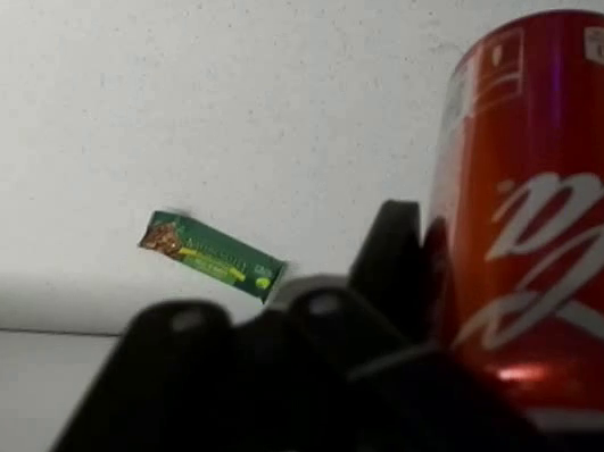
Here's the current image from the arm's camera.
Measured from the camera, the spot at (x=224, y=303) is 856 mm away.
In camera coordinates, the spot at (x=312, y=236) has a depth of 779 mm.
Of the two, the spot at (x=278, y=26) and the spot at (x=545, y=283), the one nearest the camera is the spot at (x=545, y=283).
